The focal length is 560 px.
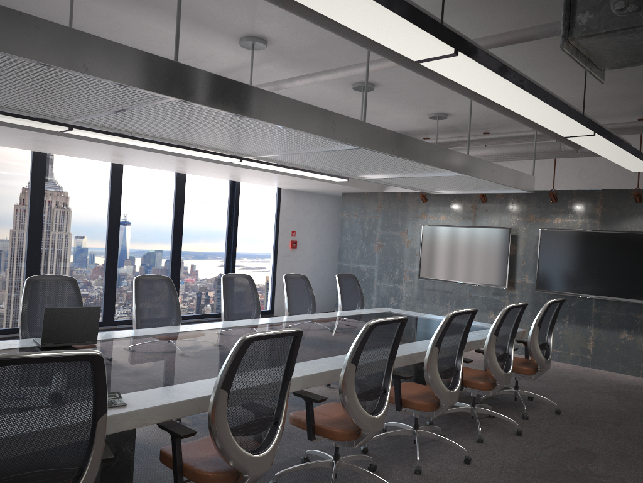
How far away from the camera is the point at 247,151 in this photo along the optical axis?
15.8ft

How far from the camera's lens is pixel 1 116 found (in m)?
4.65

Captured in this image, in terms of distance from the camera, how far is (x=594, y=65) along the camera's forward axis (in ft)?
10.3

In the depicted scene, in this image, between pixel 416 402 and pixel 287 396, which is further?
pixel 416 402

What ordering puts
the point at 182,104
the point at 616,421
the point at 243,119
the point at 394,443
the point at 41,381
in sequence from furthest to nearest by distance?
the point at 616,421
the point at 394,443
the point at 243,119
the point at 182,104
the point at 41,381

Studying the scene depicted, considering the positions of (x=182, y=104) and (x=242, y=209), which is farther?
(x=242, y=209)

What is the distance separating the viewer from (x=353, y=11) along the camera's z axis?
81.5 inches

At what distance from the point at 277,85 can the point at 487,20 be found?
2.25 m

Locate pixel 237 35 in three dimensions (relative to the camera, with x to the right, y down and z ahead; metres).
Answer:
(-0.74, -1.82, 4.93)

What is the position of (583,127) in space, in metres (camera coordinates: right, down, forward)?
(1.77, -0.77, 3.76)

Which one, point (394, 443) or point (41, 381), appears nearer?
point (41, 381)

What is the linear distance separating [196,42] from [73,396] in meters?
3.94

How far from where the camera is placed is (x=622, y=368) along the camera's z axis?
764 cm

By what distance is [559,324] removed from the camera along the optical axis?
8.22m

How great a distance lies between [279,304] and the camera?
36.7 ft

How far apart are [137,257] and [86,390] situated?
23.4 feet

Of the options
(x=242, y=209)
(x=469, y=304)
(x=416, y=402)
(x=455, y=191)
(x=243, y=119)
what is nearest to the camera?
(x=243, y=119)

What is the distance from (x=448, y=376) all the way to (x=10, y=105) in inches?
137

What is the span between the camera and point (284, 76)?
610 cm

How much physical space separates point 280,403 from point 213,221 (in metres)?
7.43

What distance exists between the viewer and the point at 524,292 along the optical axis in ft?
28.2

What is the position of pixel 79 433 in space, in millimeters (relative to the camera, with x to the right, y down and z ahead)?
(-931, 738, 2142)

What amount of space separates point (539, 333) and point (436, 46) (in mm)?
4010
